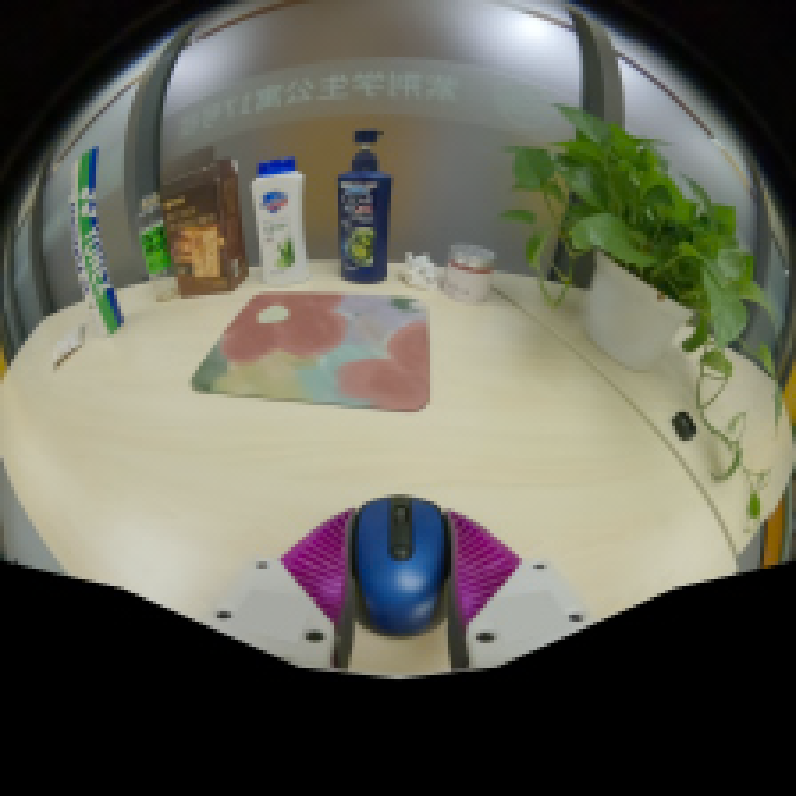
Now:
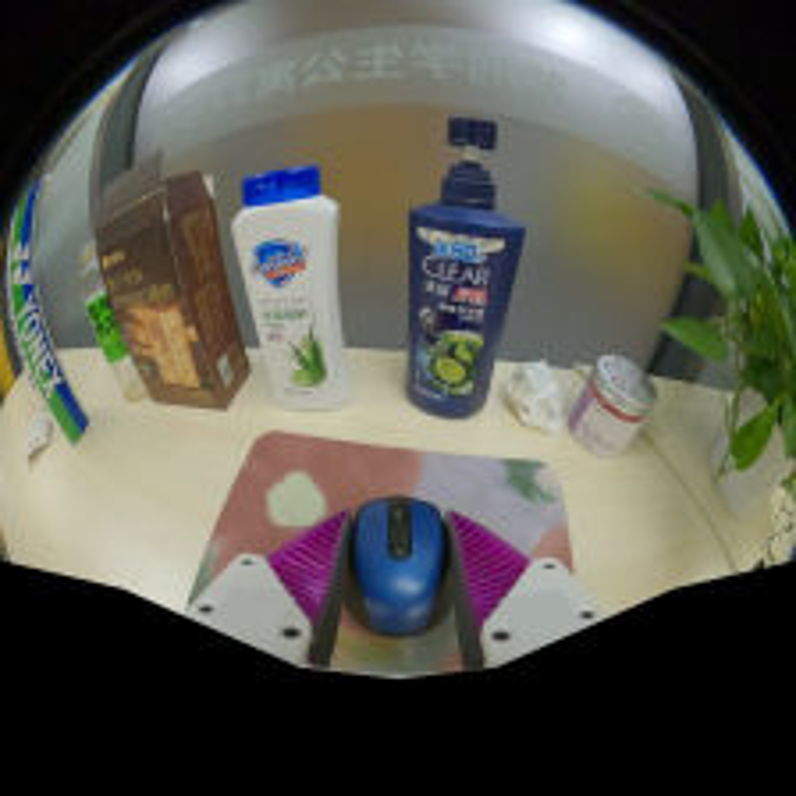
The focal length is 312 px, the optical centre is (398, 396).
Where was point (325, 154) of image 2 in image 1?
[299, 147]
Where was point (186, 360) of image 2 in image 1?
[214, 259]
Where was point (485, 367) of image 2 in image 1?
[379, 249]
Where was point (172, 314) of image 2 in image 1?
[212, 231]
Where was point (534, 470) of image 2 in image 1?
[411, 302]
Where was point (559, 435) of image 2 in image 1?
[434, 291]
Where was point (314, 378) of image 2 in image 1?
[288, 262]
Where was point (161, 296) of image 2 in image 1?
[207, 221]
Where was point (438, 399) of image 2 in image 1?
[355, 270]
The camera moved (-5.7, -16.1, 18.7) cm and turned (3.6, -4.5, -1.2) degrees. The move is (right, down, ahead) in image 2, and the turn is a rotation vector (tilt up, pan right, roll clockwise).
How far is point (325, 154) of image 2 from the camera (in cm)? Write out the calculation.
In image 1: (299, 147)
Lens distortion: too large to triangulate
Depth ≈ 27.7 cm
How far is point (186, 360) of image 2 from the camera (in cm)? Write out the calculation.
In image 1: (214, 259)
Lens distortion: too large to triangulate
Depth ≈ 23.3 cm
